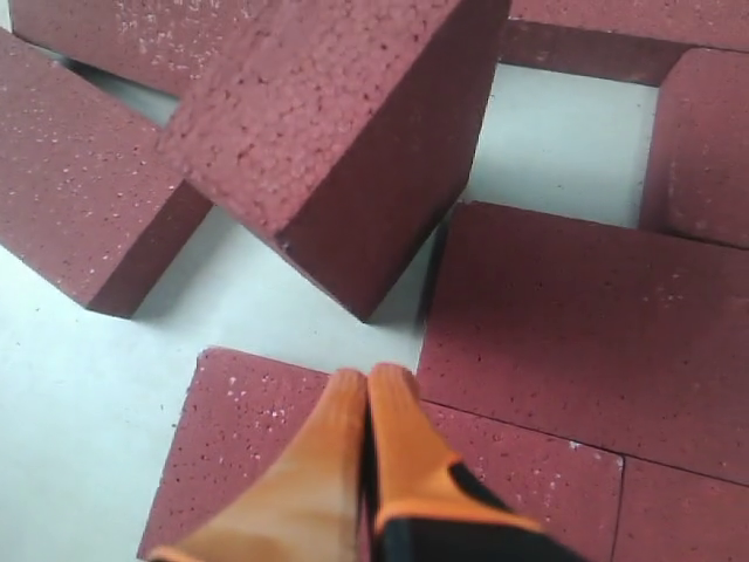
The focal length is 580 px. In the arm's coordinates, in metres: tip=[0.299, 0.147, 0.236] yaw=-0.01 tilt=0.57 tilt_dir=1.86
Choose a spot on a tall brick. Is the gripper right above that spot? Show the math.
Tall brick: at (327, 130)
Going straight down, the gripper lands at: (432, 383)
Offset right in the image ≈ -0.014 m
Offset up in the image ≈ 0.066 m
Image right, in the arm's axes = (cos(yaw), sin(yaw)) = (cos(-0.01), sin(-0.01)) = (1.000, -0.010)
Image up, in the arm's axes = (-sin(yaw), cos(yaw)) = (0.010, 1.000)
Move = offset right · image right + offset up · image up = -0.014 · (1.000, -0.010) + 0.066 · (0.010, 1.000) = (-0.013, 0.066) m
New position = tip + move = (0.299, 0.147) + (-0.013, 0.066) = (0.286, 0.213) m
Length of the move = √((-0.013)² + 0.066²) = 0.067 m
Lined up (within 0.02 m)? 0.067 ≥ 0.02, so no
